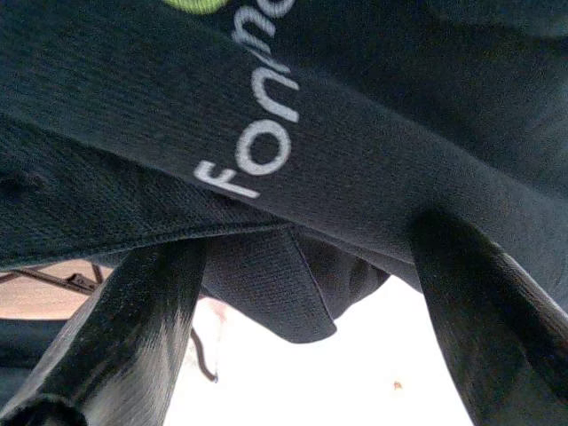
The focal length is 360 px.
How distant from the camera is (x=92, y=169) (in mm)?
64

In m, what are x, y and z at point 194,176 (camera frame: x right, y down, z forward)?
(-0.017, -0.006, 0.064)

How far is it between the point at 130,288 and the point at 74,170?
2.3cm

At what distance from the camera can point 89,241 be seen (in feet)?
0.211

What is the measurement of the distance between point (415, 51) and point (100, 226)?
3.39 inches

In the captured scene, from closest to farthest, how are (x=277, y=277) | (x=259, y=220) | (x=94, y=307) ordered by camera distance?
(x=94, y=307) < (x=259, y=220) < (x=277, y=277)

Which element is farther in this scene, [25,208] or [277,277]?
[277,277]

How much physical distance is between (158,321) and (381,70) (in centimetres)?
7.9

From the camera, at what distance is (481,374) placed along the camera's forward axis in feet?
0.217

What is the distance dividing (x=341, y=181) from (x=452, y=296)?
34mm

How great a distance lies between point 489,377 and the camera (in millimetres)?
64

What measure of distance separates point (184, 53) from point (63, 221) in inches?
1.43

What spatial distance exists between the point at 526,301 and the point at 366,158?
40 millimetres

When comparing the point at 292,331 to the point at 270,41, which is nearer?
the point at 270,41

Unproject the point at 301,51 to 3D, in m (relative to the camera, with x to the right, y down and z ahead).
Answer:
(0.003, -0.036, 0.079)

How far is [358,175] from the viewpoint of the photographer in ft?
0.258

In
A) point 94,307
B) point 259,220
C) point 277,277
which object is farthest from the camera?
point 277,277

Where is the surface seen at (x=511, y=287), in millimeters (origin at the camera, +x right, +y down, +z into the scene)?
(40, 14, 63)

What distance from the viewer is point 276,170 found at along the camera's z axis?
0.067m

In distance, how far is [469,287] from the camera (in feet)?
0.231

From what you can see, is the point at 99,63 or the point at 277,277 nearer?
the point at 99,63

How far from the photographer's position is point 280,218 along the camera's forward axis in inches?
3.19

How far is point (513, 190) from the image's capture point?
11.6 cm
